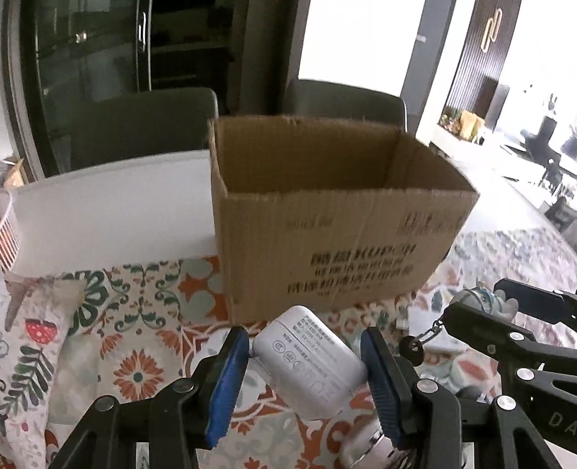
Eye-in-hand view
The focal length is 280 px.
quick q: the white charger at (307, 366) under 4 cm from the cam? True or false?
false

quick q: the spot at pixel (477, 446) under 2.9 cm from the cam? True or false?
false

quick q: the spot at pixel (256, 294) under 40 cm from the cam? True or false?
true

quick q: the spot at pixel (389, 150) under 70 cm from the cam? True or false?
true

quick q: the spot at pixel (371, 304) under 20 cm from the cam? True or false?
false

